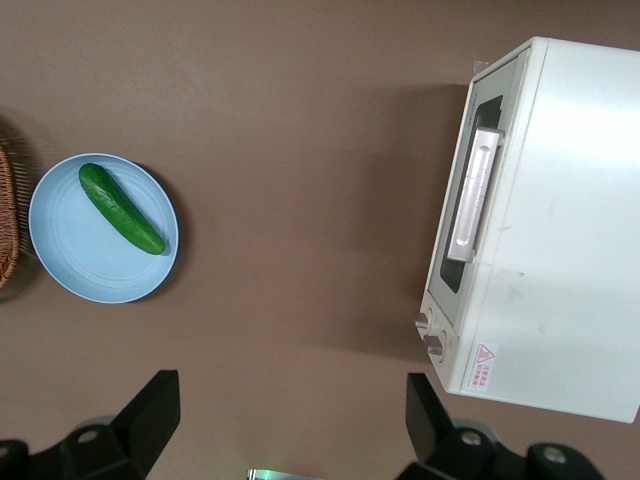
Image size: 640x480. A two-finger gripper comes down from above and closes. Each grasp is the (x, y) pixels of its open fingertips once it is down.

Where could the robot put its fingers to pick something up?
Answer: [[61, 157], [75, 178]]

